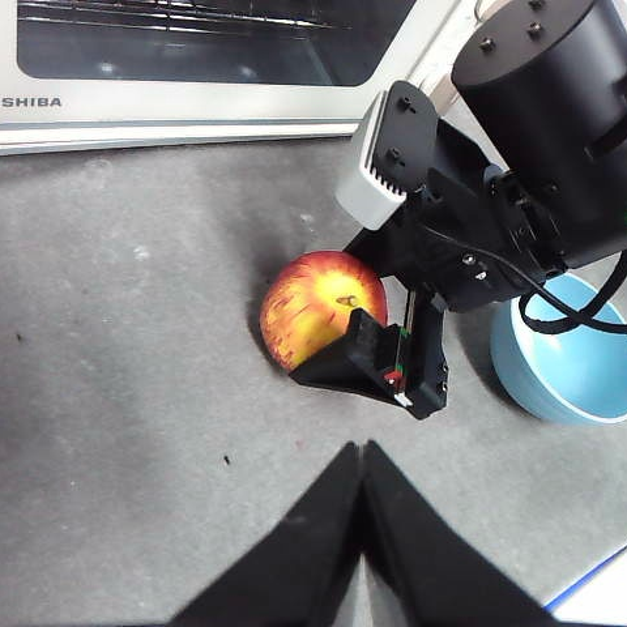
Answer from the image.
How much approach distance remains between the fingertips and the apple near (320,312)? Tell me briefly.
Roughly 20.3 cm ahead of the tips.
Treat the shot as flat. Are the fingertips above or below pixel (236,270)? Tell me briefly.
The fingertips appear below pixel (236,270) in the shot.
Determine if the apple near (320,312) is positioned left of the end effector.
yes
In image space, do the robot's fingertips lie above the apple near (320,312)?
No.
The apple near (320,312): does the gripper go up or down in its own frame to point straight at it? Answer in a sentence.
You'd move down.
